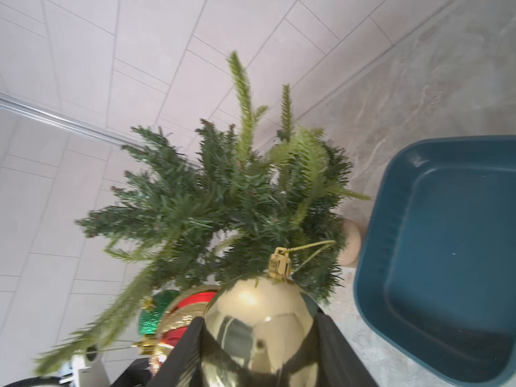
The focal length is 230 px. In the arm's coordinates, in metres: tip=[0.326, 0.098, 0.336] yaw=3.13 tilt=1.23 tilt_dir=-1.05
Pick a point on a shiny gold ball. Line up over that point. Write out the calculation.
Shiny gold ball: pixel (258, 328)
Spot straight below the gripper: (497, 326)
Offset right in the picture ≈ 0.018 m (measured parallel to the ground, though from here the point appears left of the landing spot)
Offset up in the picture ≈ -0.002 m
Picture right, in the arm's axes = (cos(yaw), sin(yaw)) = (cos(3.13), sin(3.13)) = (-1.000, 0.012)
Picture up, in the arm's axes = (-sin(yaw), cos(yaw)) = (-0.012, -1.000)
Move = offset right * picture right + offset up * picture up = 0.018 * (-1.000, 0.012) + (-0.002) * (-0.012, -1.000) = (-0.018, 0.002) m
New position = tip + move = (0.326, 0.098) + (-0.018, 0.002) = (0.308, 0.100) m
Length of the move = sqrt((-0.018)^2 + 0.002^2) = 0.018 m
Lined up already (within 0.02 m)? 0.018 < 0.02, so yes
